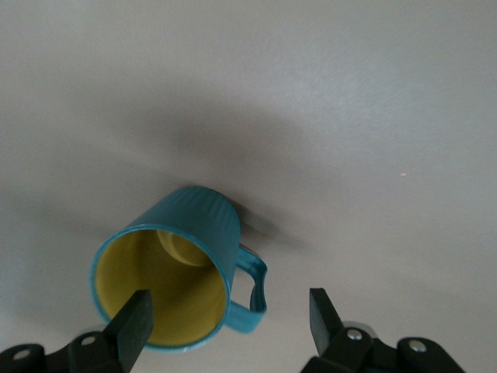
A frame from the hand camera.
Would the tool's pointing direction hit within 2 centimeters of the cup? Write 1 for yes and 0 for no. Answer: 0
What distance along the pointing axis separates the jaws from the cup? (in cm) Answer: 9.3 centimeters
